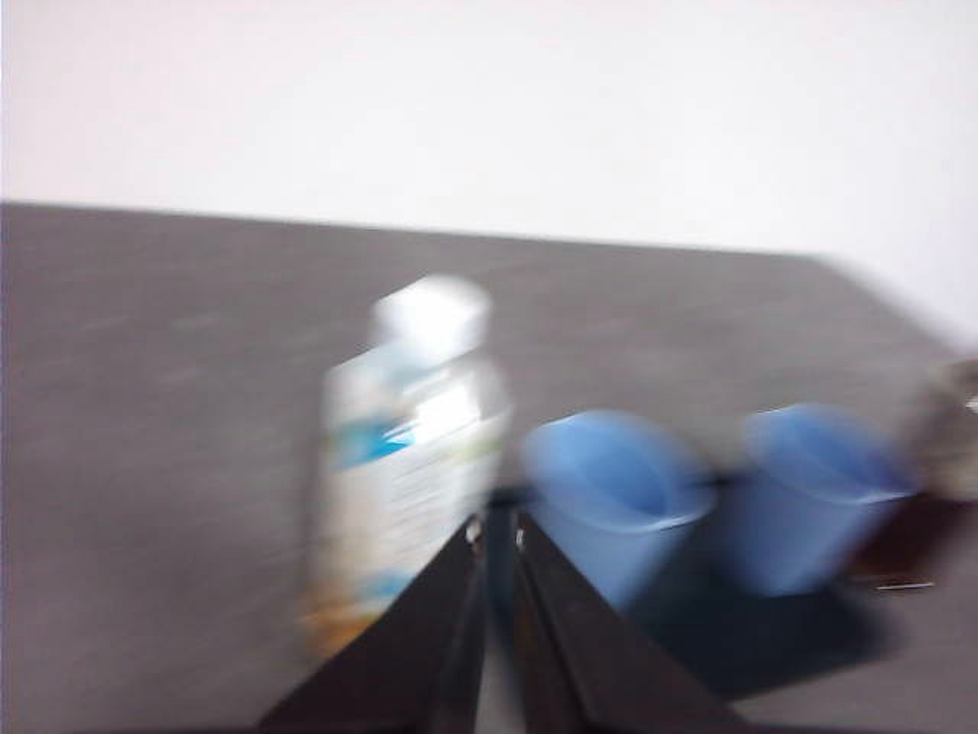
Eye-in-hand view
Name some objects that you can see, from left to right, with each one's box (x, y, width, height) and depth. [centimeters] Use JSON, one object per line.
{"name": "white plastic bottle", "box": [309, 275, 201, 379], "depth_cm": 25.3}
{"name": "black tray", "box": [487, 489, 407, 210], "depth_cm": 42.1}
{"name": "blue plastic cup", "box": [524, 411, 190, 198], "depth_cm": 40.8}
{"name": "blue plastic cup", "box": [717, 404, 198, 192], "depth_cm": 40.6}
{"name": "brown object", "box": [851, 361, 127, 229], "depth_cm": 46.2}

